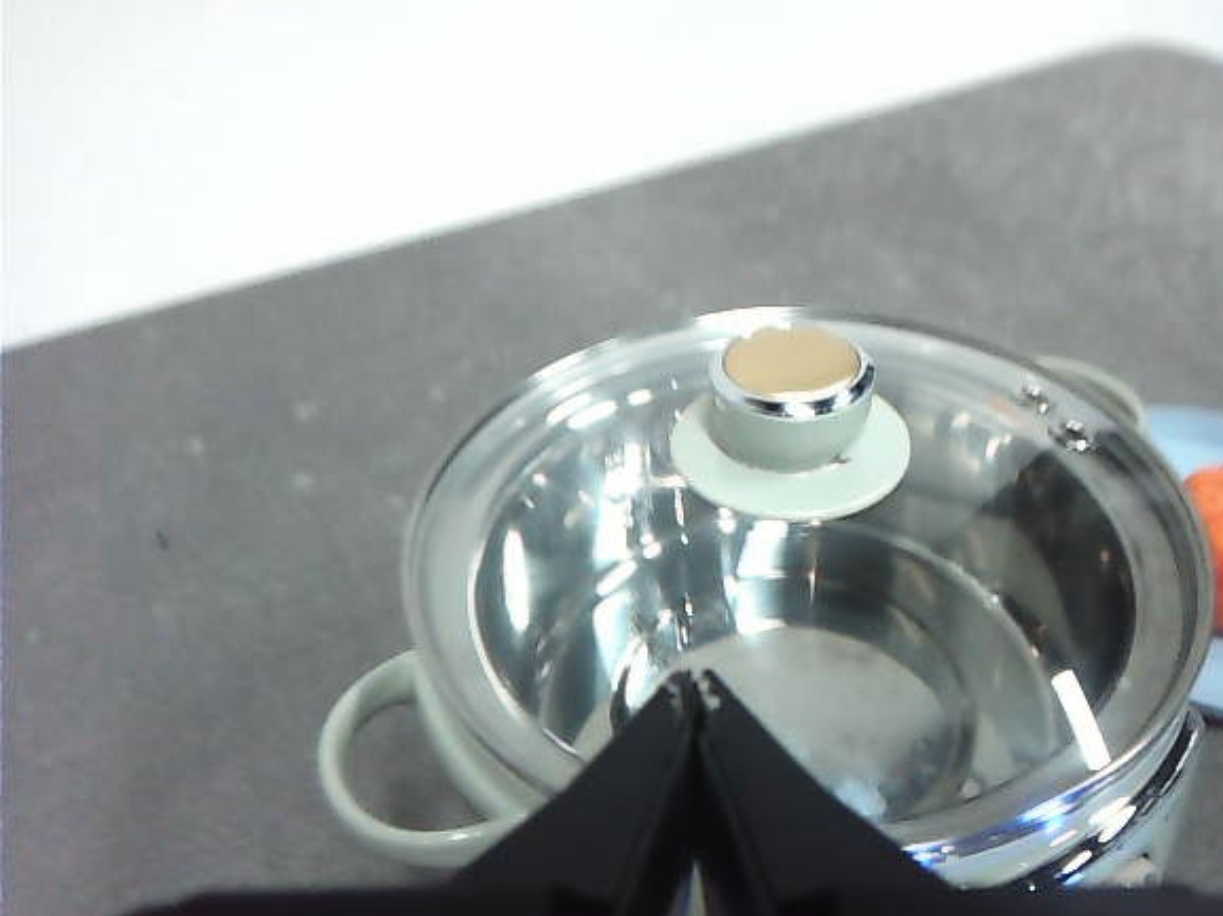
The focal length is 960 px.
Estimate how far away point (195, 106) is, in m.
0.656
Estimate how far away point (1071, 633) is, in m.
0.325
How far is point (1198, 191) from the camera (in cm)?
74.3
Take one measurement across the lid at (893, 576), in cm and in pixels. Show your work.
True span ~ 23.8 cm
Edge pixels: (415, 516), (1208, 617)
Span in pixels = sqrt((1208 - 415)**2 + (617 - 516)**2) = 799 px
